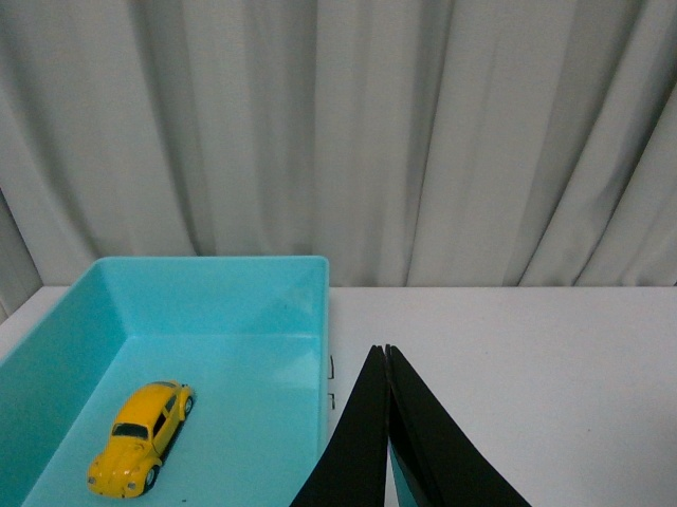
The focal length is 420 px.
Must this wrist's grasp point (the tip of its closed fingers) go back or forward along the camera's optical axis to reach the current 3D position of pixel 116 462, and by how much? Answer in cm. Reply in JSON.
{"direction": "forward", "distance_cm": 21.5}

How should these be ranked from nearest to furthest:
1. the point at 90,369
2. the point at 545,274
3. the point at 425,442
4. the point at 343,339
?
the point at 425,442
the point at 90,369
the point at 343,339
the point at 545,274

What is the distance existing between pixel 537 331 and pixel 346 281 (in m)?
0.246

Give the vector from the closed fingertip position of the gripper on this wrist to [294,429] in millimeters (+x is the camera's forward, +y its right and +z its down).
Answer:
(276, -48, 131)

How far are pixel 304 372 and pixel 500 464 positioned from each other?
0.200 metres

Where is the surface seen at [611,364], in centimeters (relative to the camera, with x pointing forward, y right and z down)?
(45.9, 30.1, 11.6)

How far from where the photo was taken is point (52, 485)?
1.085 ft

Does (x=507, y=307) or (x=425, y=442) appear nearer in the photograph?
(x=425, y=442)

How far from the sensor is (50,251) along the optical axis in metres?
0.534

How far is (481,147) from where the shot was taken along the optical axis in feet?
1.471

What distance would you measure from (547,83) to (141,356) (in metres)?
0.508

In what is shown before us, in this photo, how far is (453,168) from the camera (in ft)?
1.522

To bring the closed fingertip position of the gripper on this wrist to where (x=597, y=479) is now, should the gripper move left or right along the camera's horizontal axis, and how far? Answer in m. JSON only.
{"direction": "right", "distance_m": 0.209}

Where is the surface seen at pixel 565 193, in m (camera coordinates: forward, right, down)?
(0.488, 0.264, -0.077)

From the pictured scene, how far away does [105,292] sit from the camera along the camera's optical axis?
44.1 centimetres

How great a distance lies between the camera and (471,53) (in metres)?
0.396

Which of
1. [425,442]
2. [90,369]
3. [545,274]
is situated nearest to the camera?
[425,442]

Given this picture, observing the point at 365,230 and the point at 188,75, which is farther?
the point at 365,230

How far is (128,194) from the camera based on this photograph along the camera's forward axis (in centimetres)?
48.2

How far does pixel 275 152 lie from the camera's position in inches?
18.50

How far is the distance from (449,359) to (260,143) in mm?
312

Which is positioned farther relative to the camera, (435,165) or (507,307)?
(507,307)

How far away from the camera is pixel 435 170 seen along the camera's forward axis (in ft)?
1.528

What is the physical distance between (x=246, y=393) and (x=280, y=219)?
0.692 feet

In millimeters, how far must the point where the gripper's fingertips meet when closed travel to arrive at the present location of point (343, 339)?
391

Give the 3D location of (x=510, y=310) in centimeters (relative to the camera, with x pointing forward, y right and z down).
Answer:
(53.7, 22.0, 6.4)

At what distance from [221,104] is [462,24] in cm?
24.4
